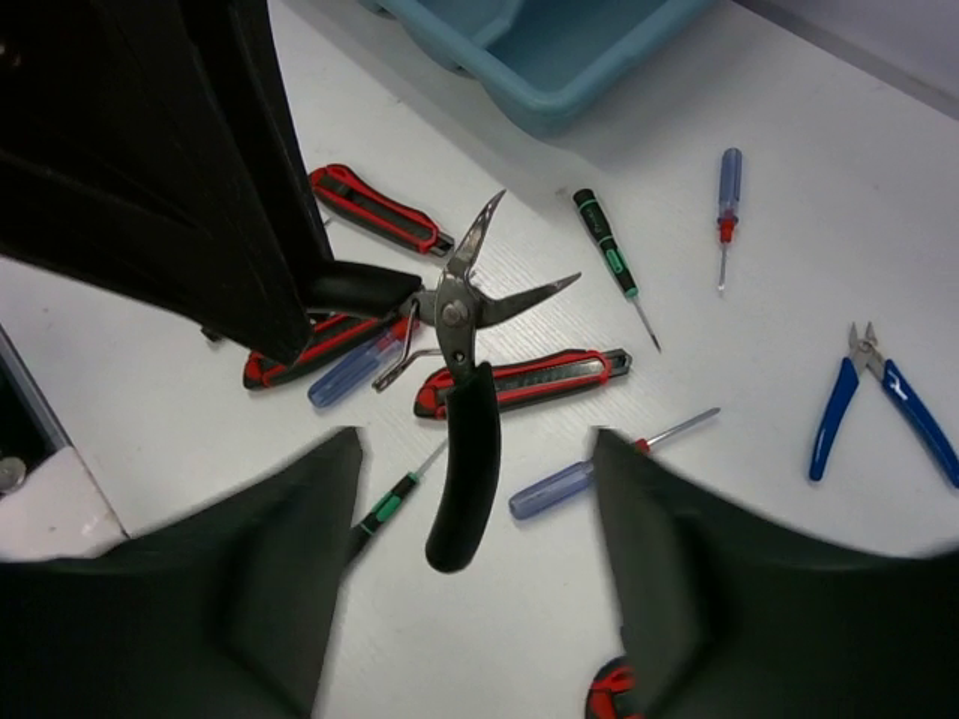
Which side of the black-handled pliers @ <454, 307>, right or left as the camera sees it, would you poke so that it slides farther from the blue-handled pliers @ <863, 351>? right
If I tell someone to run a cable straight from the camera to one object, which needs less cable, the blue-handled pliers @ <863, 351> or the black-handled pliers @ <454, 307>? the black-handled pliers
If the image were mirrored left-to-right, which side would the blue-handled pliers @ <863, 351> be on relative to the black-handled pliers @ <454, 307>, left or right? left
